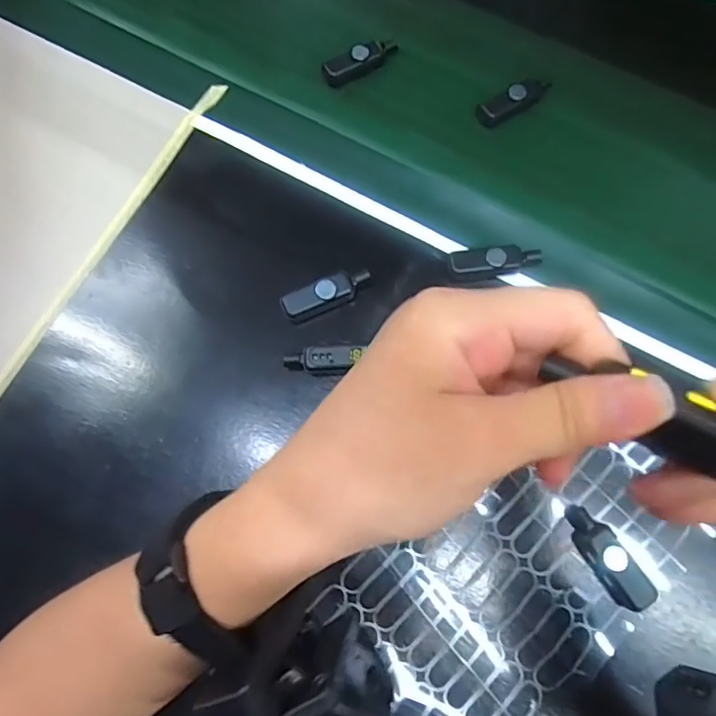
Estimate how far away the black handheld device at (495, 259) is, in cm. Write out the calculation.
Edges: (449, 265), (541, 257)
Real size ≈ 5.8 cm
Size in pixels = √((541 − 449)² + (265 − 257)²) = 92 px
Focal length ≈ 530 px
Distance from the camera = focal length × real size ÷ size in pixels = 530 × 5.8 ÷ 92 = 33.4 cm
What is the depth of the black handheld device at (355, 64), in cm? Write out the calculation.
Edges: (325, 80), (394, 42)
Real size ≈ 5.8 cm
Size in pixels = √((394 − 325)² + (80 − 42)²) = 79 px
Distance from the camera = focal length × real size ÷ size in pixels = 530 × 5.8 ÷ 79 = 38.9 cm
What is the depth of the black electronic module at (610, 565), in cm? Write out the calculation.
Edges: (567, 506), (646, 609)
Real size ≈ 7.0 cm
Size in pixels = √((646 − 567)² + (609 − 506)²) = 130 px
Distance from the camera = focal length × real size ÷ size in pixels = 530 × 7.0 ÷ 130 = 28.5 cm
